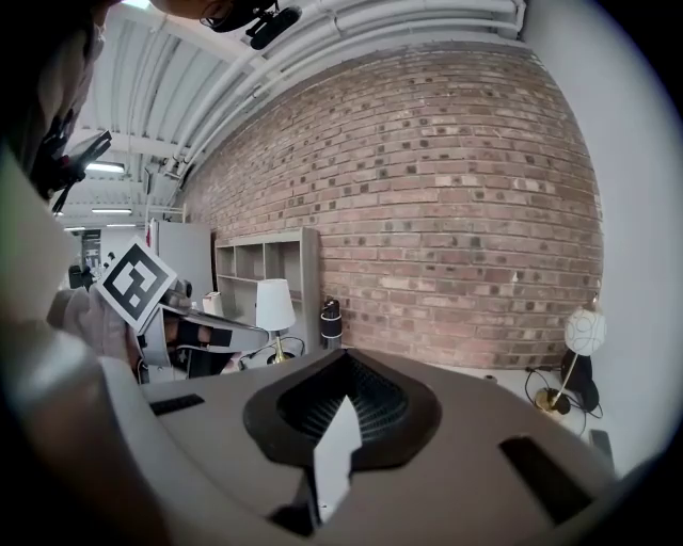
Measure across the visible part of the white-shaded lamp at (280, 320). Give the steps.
True span ≈ 14.4 cm
Opposite edges: (256, 320), (295, 320)
Span in the image = 295 − 256 = 39 px
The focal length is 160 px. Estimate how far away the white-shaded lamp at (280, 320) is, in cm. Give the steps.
Depth = focal length × true span ÷ span in the image = 160 × 14.4 ÷ 39 = 59.1 cm
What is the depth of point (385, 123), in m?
0.568
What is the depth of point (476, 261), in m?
0.501
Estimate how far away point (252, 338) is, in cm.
16.5
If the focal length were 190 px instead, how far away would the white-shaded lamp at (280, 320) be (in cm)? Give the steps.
Depth = focal length × true span ÷ span in the image = 190 × 14.4 ÷ 39 = 70.2 cm
